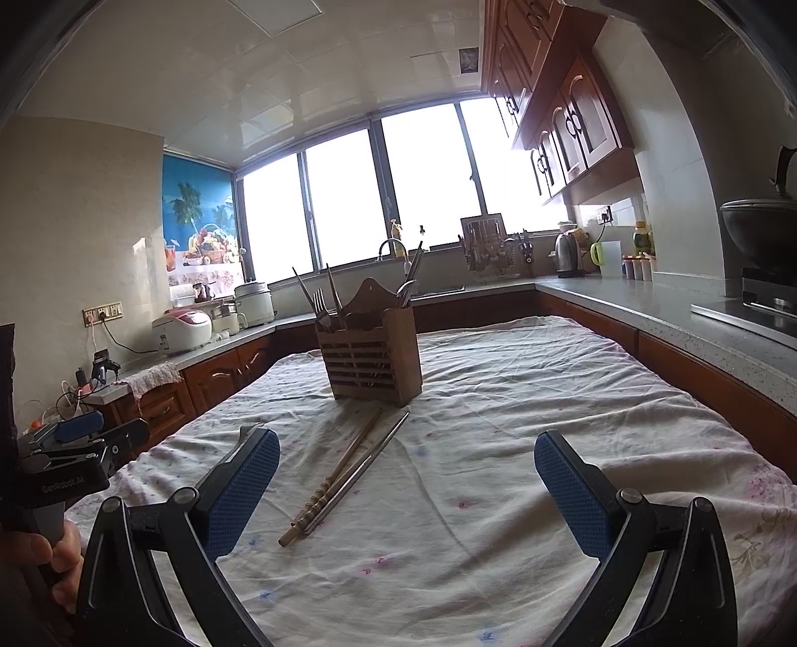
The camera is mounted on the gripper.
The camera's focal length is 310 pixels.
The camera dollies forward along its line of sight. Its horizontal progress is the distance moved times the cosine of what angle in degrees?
9
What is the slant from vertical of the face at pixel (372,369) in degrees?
1
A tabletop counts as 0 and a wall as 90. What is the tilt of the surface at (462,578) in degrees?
0
